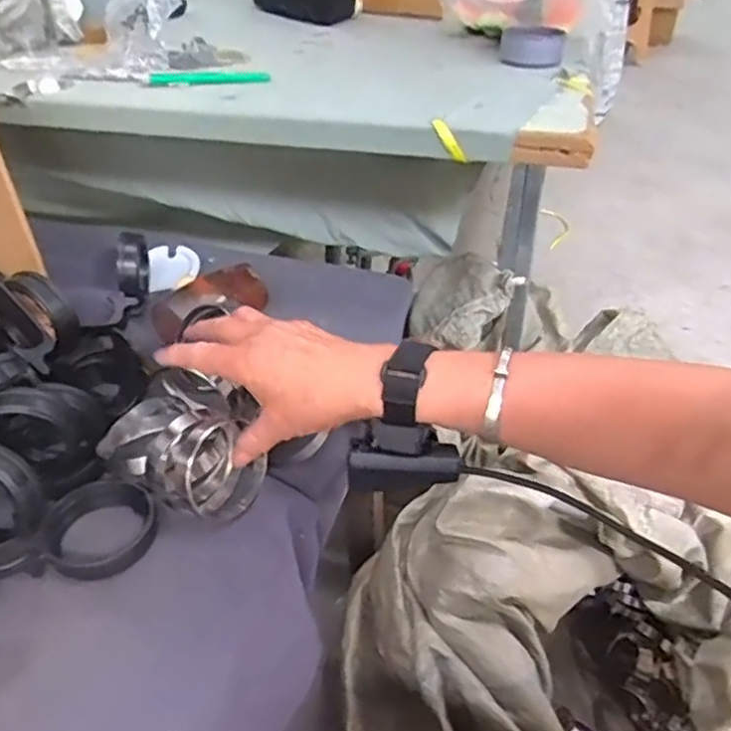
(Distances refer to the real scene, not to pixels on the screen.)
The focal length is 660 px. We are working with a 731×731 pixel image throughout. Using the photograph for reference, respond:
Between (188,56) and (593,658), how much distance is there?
33.79 inches

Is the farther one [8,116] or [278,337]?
[8,116]

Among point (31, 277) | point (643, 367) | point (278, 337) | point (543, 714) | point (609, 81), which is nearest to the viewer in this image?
point (643, 367)

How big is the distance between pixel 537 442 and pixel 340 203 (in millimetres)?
425

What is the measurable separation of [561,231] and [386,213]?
1122 millimetres

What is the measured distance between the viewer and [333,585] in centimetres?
98.0

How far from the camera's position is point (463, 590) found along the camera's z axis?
0.58 m

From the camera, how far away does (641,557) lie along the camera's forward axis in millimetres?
680

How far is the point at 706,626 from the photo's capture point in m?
0.72

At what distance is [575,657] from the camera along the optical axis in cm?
82.5

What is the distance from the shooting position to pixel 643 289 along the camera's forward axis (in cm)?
156.1

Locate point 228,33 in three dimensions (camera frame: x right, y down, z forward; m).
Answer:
(-0.195, -0.472, 0.943)

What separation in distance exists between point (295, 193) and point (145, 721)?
1.752ft

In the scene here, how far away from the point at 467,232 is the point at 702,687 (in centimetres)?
148.7

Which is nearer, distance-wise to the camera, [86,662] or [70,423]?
[86,662]

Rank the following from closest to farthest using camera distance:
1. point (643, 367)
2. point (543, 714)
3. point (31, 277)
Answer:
point (643, 367)
point (31, 277)
point (543, 714)

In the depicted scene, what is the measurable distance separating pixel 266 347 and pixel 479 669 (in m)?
0.37

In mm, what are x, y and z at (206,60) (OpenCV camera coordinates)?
(-171, -329, 715)

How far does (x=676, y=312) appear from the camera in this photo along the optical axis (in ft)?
4.92

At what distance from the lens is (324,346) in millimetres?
431

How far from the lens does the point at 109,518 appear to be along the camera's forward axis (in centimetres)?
45.7

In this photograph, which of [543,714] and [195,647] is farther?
[543,714]

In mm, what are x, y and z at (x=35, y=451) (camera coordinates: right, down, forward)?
(-241, 63, 483)
